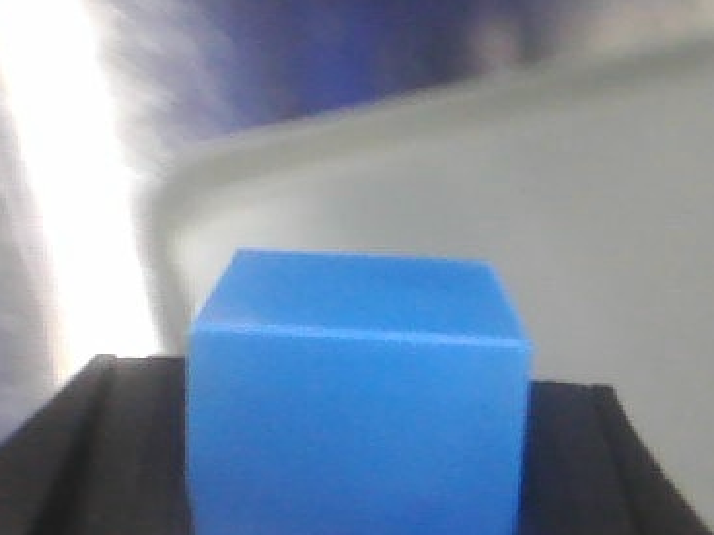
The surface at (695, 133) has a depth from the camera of 36.4 centimeters.
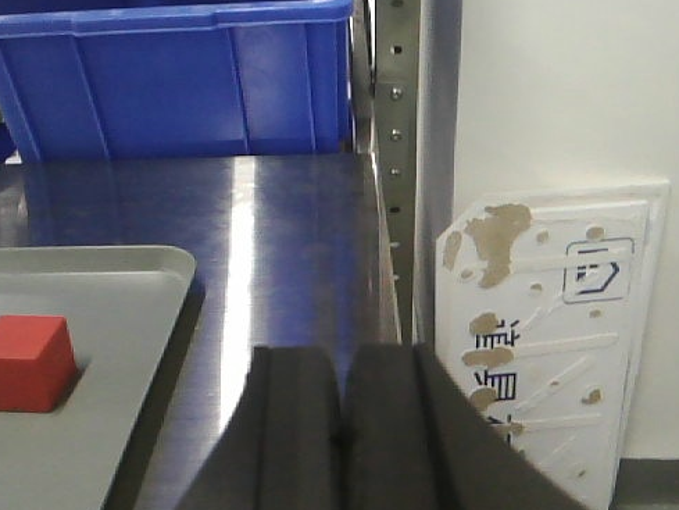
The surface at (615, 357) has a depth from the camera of 99.3 centimeters.
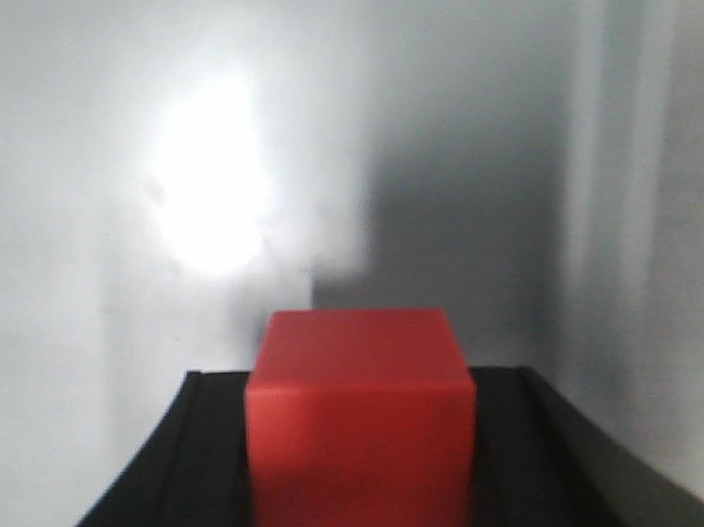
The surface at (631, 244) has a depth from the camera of 15.4 centimeters.
